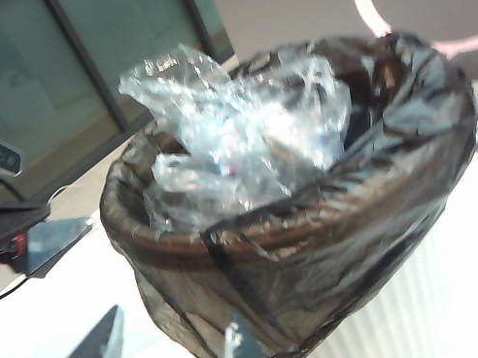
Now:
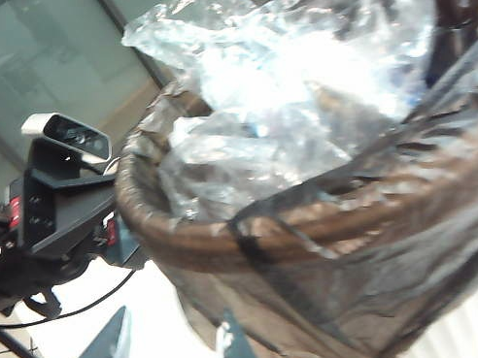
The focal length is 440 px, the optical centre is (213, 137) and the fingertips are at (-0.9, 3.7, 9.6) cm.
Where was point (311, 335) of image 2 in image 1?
[255, 323]
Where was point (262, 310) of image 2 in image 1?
[220, 303]
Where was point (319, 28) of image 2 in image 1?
[275, 100]
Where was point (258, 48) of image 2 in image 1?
[231, 109]
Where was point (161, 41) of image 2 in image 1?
[151, 92]
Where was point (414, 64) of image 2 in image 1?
[336, 134]
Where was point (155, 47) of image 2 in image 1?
[144, 95]
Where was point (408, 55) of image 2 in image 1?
[332, 128]
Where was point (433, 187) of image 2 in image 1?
[342, 215]
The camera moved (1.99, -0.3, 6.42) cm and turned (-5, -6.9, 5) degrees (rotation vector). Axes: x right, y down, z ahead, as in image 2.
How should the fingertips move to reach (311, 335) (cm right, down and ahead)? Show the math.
In image 1: (255, 323)
Lens distortion: small
Without the rotation = (255, 323) rotated by (5, 6.9, -5) degrees = (321, 276)
Shift in y = 276 - 335 = -59 px
Pixels from centre = 276 - 137 = 139 px
Depth = (focal length · move down - pixels from centre · move ahead) / shift = (440 · (-0.3) - 139 · 6.42) / (-59) = (-132 - 892.38) / (-59) = -1024.38 / (-59) = 17.4 cm
Right of the camera = (x - centre x) · depth / focal length = (311 - 213) · 17.4 / 440 = 3.9 cm
Down from the camera = (y - centre y) · depth / focal length = (335 - 137) · 17.4 / 440 = 7.8 cm
From the fingertips = (right, down, depth) - fingertips = (3.9, 7.8, 17.4) - (-0.9, 3.7, 9.6) = (4.8, 4.1, 7.8) cm
Between the fingers? no
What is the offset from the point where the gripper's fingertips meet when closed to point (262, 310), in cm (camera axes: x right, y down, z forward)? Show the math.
In image 1: (220, 303)
Lens distortion: small
Without the rotation = (220, 303) rotated by (5, 6.9, -5) degrees = (285, 258)
Shift in y = 258 - 310 = -52 px
Pixels from centre = 258 - 137 = 121 px
Depth = (focal length · move down - pixels from centre · move ahead) / shift = (440 · (-0.3) - 121 · 6.42) / (-52) = (-132 - 776.82) / (-52) = -908.82 / (-52) = 17.5 cm
Right of the camera = (x - centre x) · depth / focal length = (262 - 213) · 17.5 / 440 = 1.9 cm
Down from the camera = (y - centre y) · depth / focal length = (310 - 137) · 17.5 / 440 = 6.9 cm
From the fingertips = (right, down, depth) - fingertips = (1.9, 6.9, 17.5) - (-0.9, 3.7, 9.6) = (2.8, 3.2, 7.9) cm
Between the fingers? no
